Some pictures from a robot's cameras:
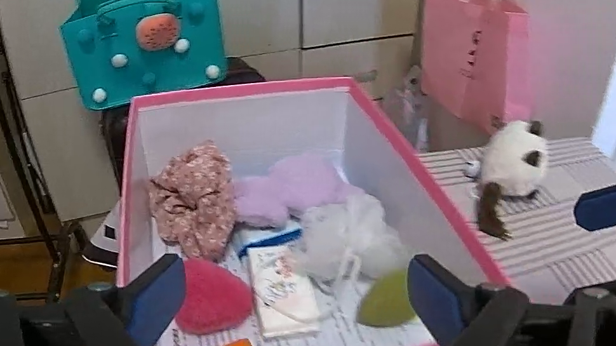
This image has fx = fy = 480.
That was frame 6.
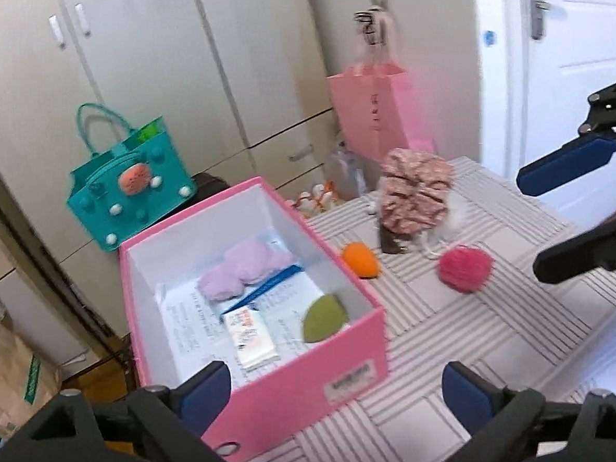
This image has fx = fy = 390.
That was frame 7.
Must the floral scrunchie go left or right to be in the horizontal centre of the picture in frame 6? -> Right.
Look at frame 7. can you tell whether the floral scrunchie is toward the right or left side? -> Right.
